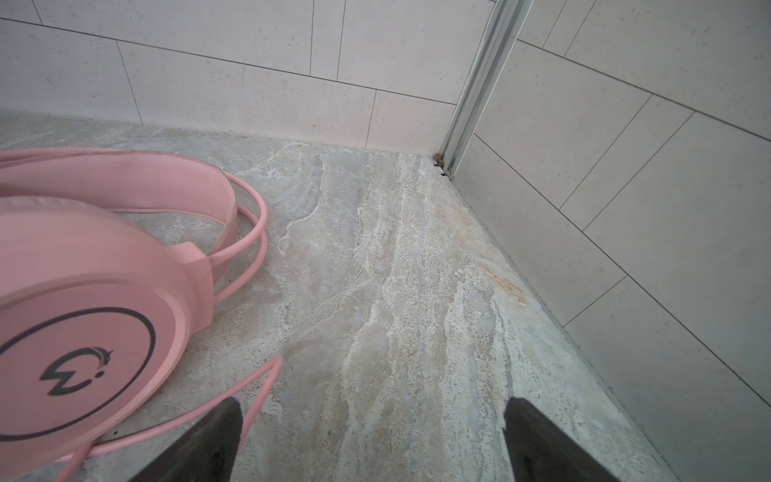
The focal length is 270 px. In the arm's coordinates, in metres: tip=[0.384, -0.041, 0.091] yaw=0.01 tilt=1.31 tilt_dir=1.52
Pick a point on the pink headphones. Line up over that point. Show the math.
Pink headphones: pixel (108, 298)
Spot straight below the gripper: (339, 474)
Error right in the picture ≈ -0.102 m
Error up in the picture ≈ 0.033 m
Picture right, in the arm's axes = (cos(yaw), sin(yaw)) = (cos(0.01), sin(0.01)) = (1.000, 0.010)
Picture up, in the arm's axes = (-sin(yaw), cos(yaw)) = (-0.010, 1.000)
Move = error right × picture right + error up × picture up = -0.102 × (1.000, 0.010) + 0.033 × (-0.010, 1.000) = (-0.102, 0.032) m
Target = tip + move = (0.384, -0.041) + (-0.102, 0.032) = (0.282, -0.009) m
Distance to move = √((-0.102)² + 0.032²) = 0.107 m
Already lined up (within 0.02 m)? 0.107 ≥ 0.02, so no
